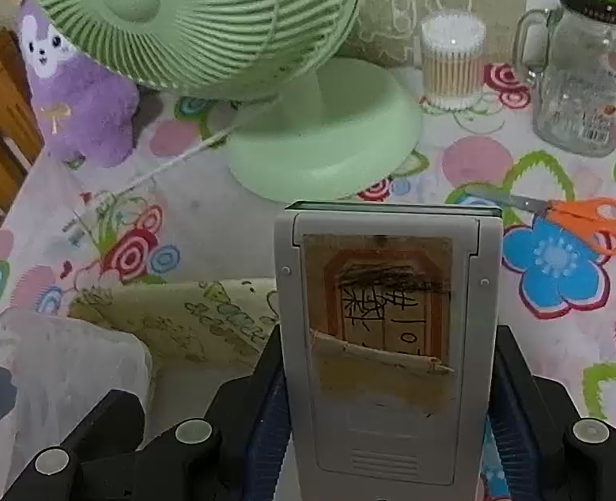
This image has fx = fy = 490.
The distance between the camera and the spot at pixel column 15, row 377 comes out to 15.4 centimetres.
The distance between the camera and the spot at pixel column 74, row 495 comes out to 6.8 centimetres.
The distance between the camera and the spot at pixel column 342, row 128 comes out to 38.7 centimetres.
